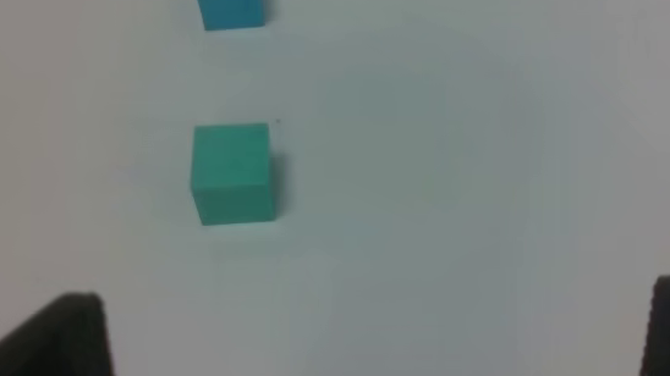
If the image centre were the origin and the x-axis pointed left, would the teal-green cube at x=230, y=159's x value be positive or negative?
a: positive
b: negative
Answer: a
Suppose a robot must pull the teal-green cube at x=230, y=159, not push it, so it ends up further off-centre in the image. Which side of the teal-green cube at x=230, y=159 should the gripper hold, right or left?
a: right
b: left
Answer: b
